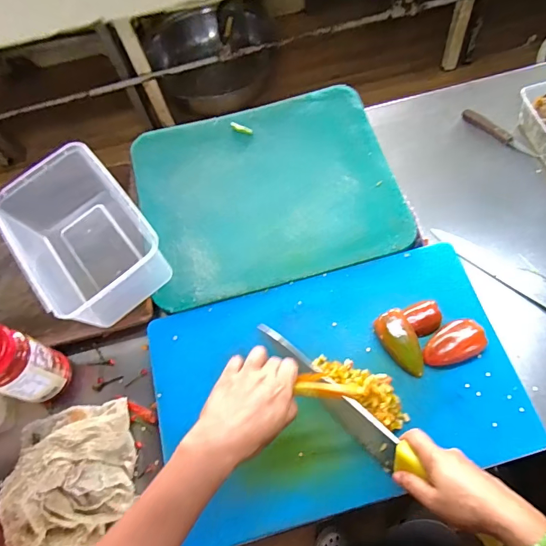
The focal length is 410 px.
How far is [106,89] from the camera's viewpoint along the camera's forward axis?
1792mm

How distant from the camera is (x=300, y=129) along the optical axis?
710 mm

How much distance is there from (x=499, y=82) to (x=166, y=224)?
0.607m

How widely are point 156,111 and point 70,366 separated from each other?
61.88 inches

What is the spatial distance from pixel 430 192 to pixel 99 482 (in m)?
0.616

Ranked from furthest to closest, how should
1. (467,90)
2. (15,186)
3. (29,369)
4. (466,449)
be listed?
1. (467,90)
2. (15,186)
3. (29,369)
4. (466,449)

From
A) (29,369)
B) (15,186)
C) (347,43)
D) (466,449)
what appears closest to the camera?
(466,449)

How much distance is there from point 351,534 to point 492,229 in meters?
0.911

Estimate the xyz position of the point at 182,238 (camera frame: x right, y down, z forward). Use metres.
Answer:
(-0.131, -0.048, 0.637)

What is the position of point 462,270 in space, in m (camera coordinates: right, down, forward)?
(0.268, -0.003, 0.557)

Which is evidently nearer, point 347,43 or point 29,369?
point 29,369

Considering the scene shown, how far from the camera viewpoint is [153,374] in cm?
55.0

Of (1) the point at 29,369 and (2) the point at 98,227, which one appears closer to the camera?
(1) the point at 29,369

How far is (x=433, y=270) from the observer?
565 mm

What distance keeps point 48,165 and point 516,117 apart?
2.449 feet

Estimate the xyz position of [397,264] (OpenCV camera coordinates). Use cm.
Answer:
(17.9, -1.0, 57.5)

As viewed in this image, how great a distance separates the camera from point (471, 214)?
0.625 meters

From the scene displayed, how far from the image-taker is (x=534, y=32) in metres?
1.870

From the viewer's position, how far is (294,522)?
1.449 ft

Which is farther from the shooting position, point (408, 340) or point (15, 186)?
point (15, 186)

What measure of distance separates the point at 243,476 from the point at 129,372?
22.0 centimetres

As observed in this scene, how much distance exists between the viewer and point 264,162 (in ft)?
2.270

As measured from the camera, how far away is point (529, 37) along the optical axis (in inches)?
74.43
